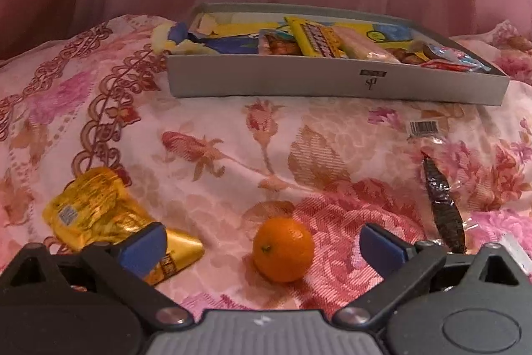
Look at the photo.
From where the camera sits, is the tray seen at (x=336, y=84) farther or closer than the orange seen at (x=283, y=255)?
[A] farther
[B] closer
-> A
Does the orange seen at (x=283, y=255) measure over 2 in across?
[A] Yes
[B] No
-> B
vertically in the picture, does the tray seen at (x=336, y=84) go down or up to reach the orange seen at (x=283, y=255)?
[A] up
[B] down
-> B
